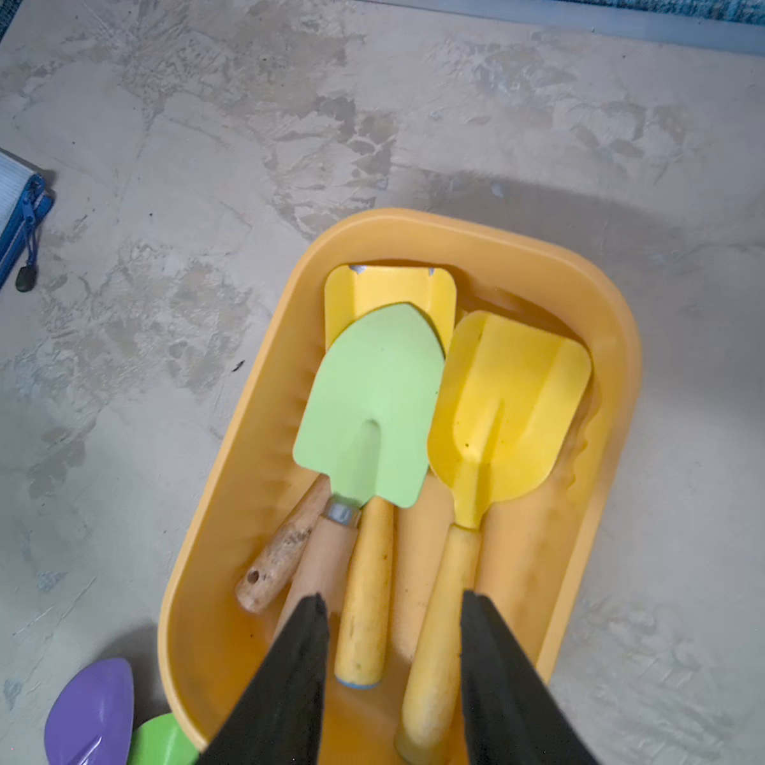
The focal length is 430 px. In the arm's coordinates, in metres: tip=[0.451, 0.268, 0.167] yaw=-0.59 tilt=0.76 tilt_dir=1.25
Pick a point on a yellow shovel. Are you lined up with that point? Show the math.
Yellow shovel: at (507, 409)
Where the gripper would land if lowered straight down: (455, 557)
Gap right in the image ≈ 0.030 m
Gap up in the image ≈ 0.068 m
Image right, in the arm's axes = (cos(yaw), sin(yaw)) = (cos(-0.59), sin(-0.59)) = (0.831, -0.556)
Image up, in the arm's axes = (-sin(yaw), cos(yaw)) = (0.556, 0.831)
Move = gap right × image right + gap up × image up = 0.030 × (0.831, -0.556) + 0.068 × (0.556, 0.831) = (0.063, 0.040) m
Goal = tip + move = (0.451, 0.268) + (0.063, 0.040) = (0.514, 0.308) m
Length of the move = √(0.063² + 0.040²) = 0.075 m
Lined up (within 0.02 m)? 0.075 ≥ 0.02, so no
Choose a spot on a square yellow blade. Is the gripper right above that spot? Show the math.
Square yellow blade: at (386, 288)
Where the gripper would land if lowered straight down: (455, 557)
Gap right in the image ≈ -0.030 m
Gap up in the image ≈ 0.130 m
Image right, in the arm's axes = (cos(yaw), sin(yaw)) = (cos(-0.59), sin(-0.59)) = (0.831, -0.556)
Image up, in the arm's axes = (-sin(yaw), cos(yaw)) = (0.556, 0.831)
Move = gap right × image right + gap up × image up = -0.030 × (0.831, -0.556) + 0.130 × (0.556, 0.831) = (0.047, 0.125) m
Goal = tip + move = (0.451, 0.268) + (0.047, 0.125) = (0.498, 0.393) m
Length of the move = √(0.047² + 0.125²) = 0.134 m
Lined up (within 0.02 m)? 0.134 ≥ 0.02, so no
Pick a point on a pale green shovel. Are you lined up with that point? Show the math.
Pale green shovel: at (373, 403)
Where the gripper would land if lowered straight down: (455, 557)
Gap right in the image ≈ -0.040 m
Gap up in the image ≈ 0.073 m
Image right, in the arm's axes = (cos(yaw), sin(yaw)) = (cos(-0.59), sin(-0.59)) = (0.831, -0.556)
Image up, in the arm's axes = (-sin(yaw), cos(yaw)) = (0.556, 0.831)
Move = gap right × image right + gap up × image up = -0.040 × (0.831, -0.556) + 0.073 × (0.556, 0.831) = (0.007, 0.083) m
Goal = tip + move = (0.451, 0.268) + (0.007, 0.083) = (0.458, 0.351) m
Length of the move = √(0.007² + 0.083²) = 0.083 m
Lined up (within 0.02 m)? 0.083 ≥ 0.02, so no
